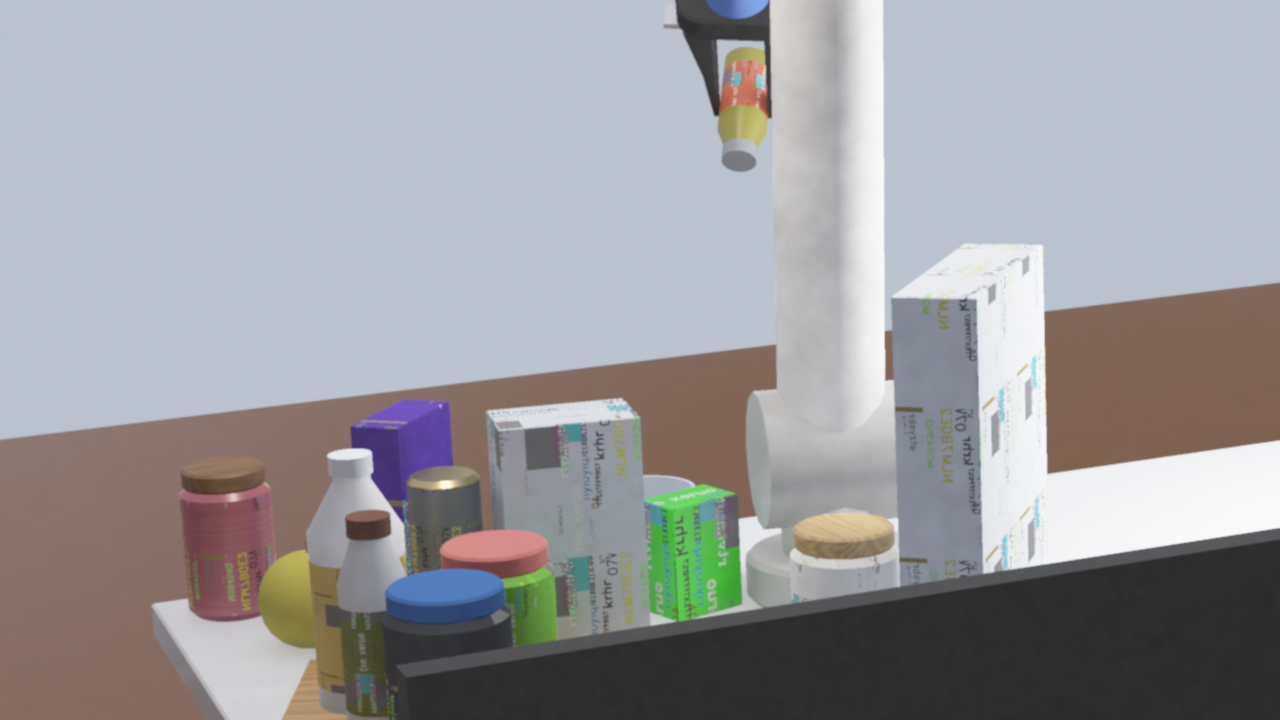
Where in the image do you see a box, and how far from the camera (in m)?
(971, 415), 1.687 m

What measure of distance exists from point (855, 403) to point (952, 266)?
23.8cm

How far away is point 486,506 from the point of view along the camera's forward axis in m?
5.42

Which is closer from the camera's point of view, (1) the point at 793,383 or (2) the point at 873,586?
(2) the point at 873,586

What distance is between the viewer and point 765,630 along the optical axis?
1.34m

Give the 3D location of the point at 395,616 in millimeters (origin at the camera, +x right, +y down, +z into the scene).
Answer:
(-156, 163, 1715)

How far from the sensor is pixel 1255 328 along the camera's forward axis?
22.132ft

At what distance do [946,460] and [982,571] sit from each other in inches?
2.94

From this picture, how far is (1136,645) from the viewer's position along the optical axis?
141.1 centimetres

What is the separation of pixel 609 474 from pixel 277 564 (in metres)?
0.26

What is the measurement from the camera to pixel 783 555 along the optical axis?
2.05 m

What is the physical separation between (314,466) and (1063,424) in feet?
5.34

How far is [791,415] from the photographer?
6.566 feet

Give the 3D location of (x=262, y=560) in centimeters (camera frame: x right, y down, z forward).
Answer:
(-29.0, 15.4, 207.1)

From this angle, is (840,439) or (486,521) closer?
(840,439)

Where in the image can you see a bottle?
(366, 611)

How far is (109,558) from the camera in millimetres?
5181

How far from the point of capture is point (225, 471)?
2059 mm

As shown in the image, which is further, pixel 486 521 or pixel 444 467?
pixel 486 521
